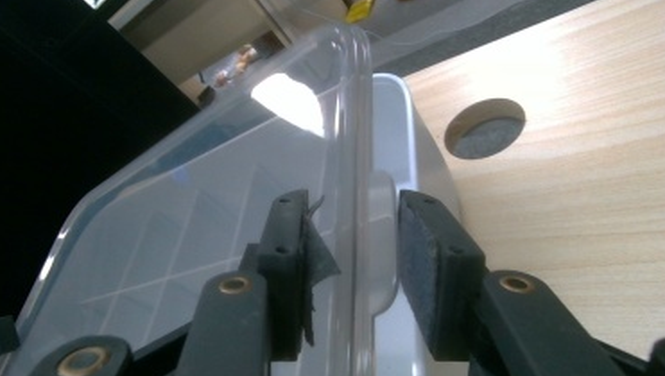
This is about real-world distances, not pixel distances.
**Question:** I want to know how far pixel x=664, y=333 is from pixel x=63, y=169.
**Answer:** 1.567 m

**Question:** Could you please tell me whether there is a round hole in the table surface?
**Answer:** Yes, there is.

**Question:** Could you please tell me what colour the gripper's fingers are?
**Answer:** Dark grey or black

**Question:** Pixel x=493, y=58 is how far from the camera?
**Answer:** 0.283 m

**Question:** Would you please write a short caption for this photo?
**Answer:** Gripper at a clear-lidded container

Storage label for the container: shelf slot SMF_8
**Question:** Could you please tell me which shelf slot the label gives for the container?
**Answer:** The label gives shelf slot SMF_8 for the container.

